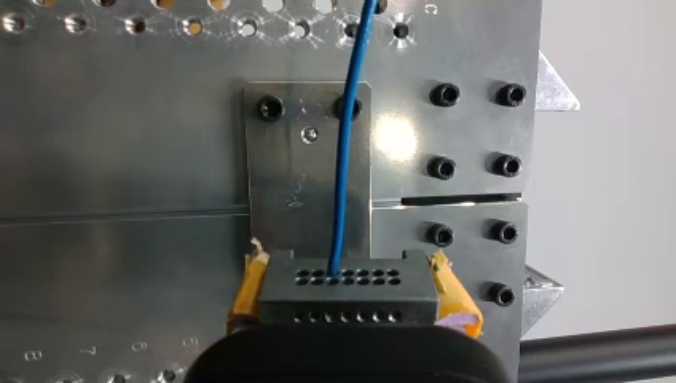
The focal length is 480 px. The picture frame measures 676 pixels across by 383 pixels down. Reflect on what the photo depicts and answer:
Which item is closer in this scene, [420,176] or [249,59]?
[249,59]

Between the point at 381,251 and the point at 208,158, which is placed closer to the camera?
the point at 208,158

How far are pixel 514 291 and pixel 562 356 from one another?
0.281 feet

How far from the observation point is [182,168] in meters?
0.19

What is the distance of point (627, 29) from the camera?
242 millimetres

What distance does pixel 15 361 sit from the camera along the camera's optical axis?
7.44 inches

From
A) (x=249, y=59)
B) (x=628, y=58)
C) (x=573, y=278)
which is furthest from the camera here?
(x=573, y=278)

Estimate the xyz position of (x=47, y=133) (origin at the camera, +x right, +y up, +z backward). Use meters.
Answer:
(-0.107, 0.026, -0.176)

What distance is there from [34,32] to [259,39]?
0.08 meters

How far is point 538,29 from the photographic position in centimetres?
20.3

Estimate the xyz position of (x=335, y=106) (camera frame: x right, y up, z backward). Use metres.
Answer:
(-0.002, 0.039, -0.189)

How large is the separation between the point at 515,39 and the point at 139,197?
6.53 inches

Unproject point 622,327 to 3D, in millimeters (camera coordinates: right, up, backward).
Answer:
(172, -75, -294)

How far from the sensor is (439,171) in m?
0.20

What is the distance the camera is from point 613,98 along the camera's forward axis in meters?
0.25

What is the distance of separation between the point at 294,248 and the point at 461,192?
0.08 meters

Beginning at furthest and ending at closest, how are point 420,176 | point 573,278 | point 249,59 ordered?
point 573,278 > point 420,176 > point 249,59

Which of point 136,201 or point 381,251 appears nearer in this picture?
point 136,201

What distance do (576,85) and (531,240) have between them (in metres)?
0.08

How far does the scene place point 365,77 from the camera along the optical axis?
19.4 cm

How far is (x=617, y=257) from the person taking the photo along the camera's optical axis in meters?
0.28

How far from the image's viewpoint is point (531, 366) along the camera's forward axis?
0.27 m
